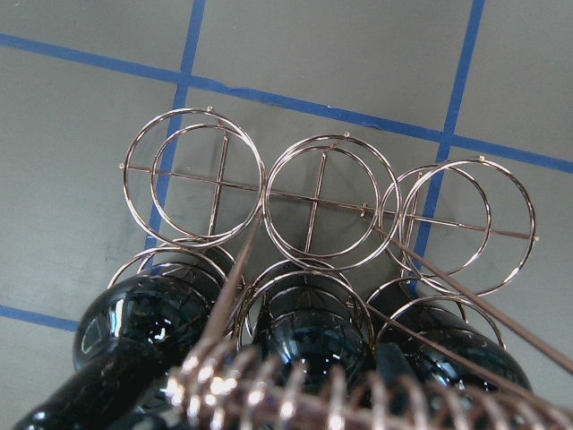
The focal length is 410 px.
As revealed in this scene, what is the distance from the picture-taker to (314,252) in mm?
372

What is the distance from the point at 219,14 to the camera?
0.356 meters

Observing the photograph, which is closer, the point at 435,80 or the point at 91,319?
the point at 91,319

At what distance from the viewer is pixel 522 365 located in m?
0.383

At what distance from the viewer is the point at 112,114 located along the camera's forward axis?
36.3 centimetres

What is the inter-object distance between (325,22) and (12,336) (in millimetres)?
401

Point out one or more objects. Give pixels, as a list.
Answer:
- bottle shoulders (309, 335)

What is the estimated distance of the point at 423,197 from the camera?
0.370m

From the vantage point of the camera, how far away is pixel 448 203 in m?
0.371

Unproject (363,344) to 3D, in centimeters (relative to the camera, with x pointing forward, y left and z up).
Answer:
(23.0, -3.9, -7.3)

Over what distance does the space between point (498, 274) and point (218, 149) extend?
0.277 m

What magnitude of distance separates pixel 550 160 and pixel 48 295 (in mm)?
468

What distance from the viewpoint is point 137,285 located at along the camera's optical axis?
21.7 centimetres

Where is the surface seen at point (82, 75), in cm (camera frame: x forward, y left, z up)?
(36.0, 18.3, 11.9)

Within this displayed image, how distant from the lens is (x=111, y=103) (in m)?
0.362

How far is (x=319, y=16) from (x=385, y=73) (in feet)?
0.246

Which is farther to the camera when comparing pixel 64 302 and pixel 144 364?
pixel 64 302

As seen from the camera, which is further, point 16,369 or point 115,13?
point 16,369
